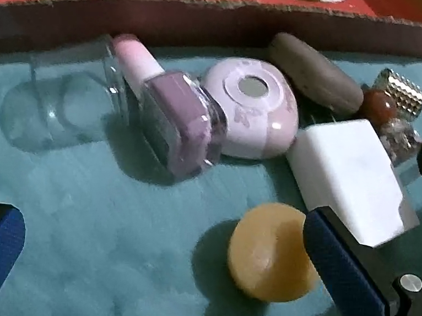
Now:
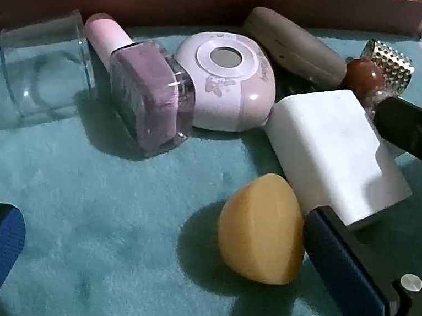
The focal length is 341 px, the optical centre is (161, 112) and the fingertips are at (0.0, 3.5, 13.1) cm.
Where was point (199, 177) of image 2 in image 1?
[224, 203]
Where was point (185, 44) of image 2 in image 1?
[212, 71]
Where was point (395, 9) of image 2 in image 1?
[409, 34]
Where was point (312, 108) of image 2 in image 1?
[333, 139]
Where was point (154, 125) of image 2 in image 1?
[186, 154]
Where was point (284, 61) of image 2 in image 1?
[307, 91]
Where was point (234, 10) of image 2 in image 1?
[257, 33]
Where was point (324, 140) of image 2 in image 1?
[343, 170]
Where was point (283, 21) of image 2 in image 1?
[305, 49]
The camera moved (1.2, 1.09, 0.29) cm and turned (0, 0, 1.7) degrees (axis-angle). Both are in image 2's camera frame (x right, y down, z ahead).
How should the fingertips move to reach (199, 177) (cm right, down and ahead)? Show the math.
In image 1: (224, 203)
Lens distortion: small
Corrected for the turn = (224, 203) rotated by (0, 0, -1.7) degrees = (227, 201)
Parallax in x = 227 − 199 = 28 px
Pixels from centre = 227 − 161 = 66 px
Depth = (focal length × move right − pixels from centre × move ahead) ÷ parallax = (341 × 1.2 − 66 × 0.29) ÷ 28 = (409.2 − 19.14) ÷ 28 = 390.06 ÷ 28 = 13.9 cm
Right of the camera = (x − centre x) × depth ÷ focal length = (199 − 161) × 13.9 ÷ 341 = 1.5 cm
Down from the camera = (y − centre y) × depth ÷ focal length = (177 − 112) × 13.9 ÷ 341 = 2.6 cm
From the fingertips = (right, down, depth) − fingertips = (1.5, 2.6, 13.9) − (0.0, 3.5, 13.1) = (1.5, -0.9, 0.8) cm
If I closed now, would that point be between the fingertips? maybe
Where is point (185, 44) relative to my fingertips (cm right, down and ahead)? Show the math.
In image 1: (212, 71)
Lens distortion: small
Corrected for the turn = (212, 71) rotated by (0, 0, -1.7) degrees = (211, 70)
Parallax in x = 211 − 185 = 26 px
Pixels from centre = 211 − 161 = 50 px
Depth = (focal length × move right − pixels from centre × move ahead) ÷ parallax = (341 × 1.2 − 50 × 0.29) ÷ 26 = (409.2 − 14.5) ÷ 26 = 394.7 ÷ 26 = 15.2 cm
Right of the camera = (x − centre x) × depth ÷ focal length = (185 − 161) × 15.2 ÷ 341 = 1.1 cm
Down from the camera = (y − centre y) × depth ÷ focal length = (44 − 112) × 15.2 ÷ 341 = -3.0 cm
From the fingertips = (right, down, depth) − fingertips = (1.1, -3.0, 15.2) − (0.0, 3.5, 13.1) = (1.1, -6.5, 2.1) cm
If I closed now, would that point be between the fingertips? no
